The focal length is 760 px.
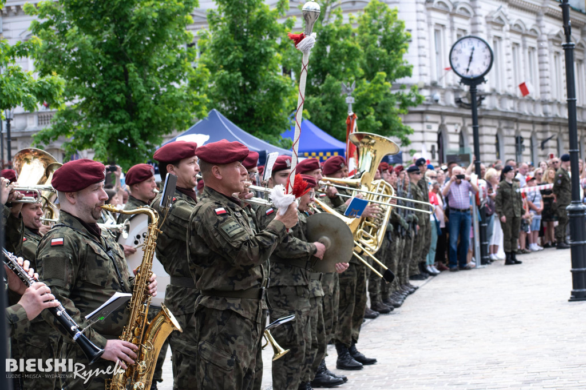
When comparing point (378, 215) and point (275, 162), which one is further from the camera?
point (378, 215)

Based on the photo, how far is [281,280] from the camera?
6543 millimetres

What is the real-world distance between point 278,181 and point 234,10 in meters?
14.7

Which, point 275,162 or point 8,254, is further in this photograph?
point 275,162

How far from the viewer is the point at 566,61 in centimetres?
1202

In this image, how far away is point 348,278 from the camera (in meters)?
8.45

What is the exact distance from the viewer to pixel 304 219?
22.6 ft

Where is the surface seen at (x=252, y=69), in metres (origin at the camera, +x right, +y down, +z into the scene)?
(-1.10, -3.42, 20.62)

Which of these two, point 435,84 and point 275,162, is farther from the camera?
point 435,84

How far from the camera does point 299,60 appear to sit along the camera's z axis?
27641mm

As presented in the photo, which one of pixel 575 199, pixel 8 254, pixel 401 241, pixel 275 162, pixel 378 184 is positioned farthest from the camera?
pixel 401 241

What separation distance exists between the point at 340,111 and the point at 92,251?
2431 cm

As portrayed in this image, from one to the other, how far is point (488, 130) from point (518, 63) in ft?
23.5

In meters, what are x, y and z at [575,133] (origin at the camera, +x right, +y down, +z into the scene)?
(4.41, -0.96, 11.84)

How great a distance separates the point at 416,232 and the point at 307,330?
349 inches

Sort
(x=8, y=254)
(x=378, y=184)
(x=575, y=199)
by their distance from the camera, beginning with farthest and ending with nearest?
1. (x=575, y=199)
2. (x=378, y=184)
3. (x=8, y=254)

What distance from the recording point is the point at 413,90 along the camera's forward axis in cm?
3253

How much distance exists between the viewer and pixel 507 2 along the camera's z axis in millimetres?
45094

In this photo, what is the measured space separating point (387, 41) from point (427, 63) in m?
6.85

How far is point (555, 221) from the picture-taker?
72.2 ft

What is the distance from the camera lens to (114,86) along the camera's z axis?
1723 centimetres

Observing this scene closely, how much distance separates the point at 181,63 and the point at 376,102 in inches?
553

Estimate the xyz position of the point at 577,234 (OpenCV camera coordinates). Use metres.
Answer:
(4.31, 0.60, 11.51)
